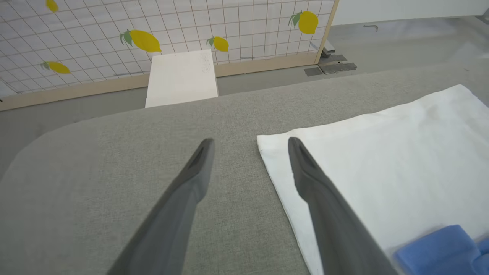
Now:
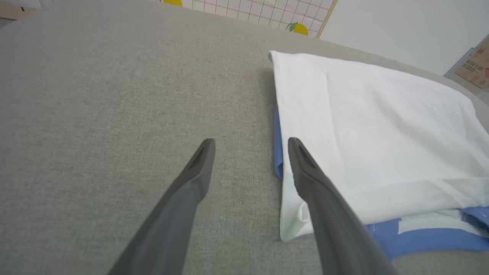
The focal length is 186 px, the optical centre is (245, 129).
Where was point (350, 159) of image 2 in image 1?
out of view
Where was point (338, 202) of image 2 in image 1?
on the gripper
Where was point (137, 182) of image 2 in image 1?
out of view
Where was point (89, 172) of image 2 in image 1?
out of view
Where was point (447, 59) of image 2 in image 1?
out of view
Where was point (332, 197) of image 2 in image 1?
on the gripper
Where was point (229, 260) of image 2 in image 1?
out of view
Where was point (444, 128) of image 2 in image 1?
out of view
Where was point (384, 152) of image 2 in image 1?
out of view
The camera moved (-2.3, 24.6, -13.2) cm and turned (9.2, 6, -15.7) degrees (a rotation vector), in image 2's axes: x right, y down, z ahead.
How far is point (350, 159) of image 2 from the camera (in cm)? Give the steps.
Same point in image 1: out of view, so can't triangulate
Depth ≈ 17.8 cm
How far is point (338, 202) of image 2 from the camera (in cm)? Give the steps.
Same point in image 1: it moves with the camera, so can't triangulate
Depth ≈ 6.5 cm
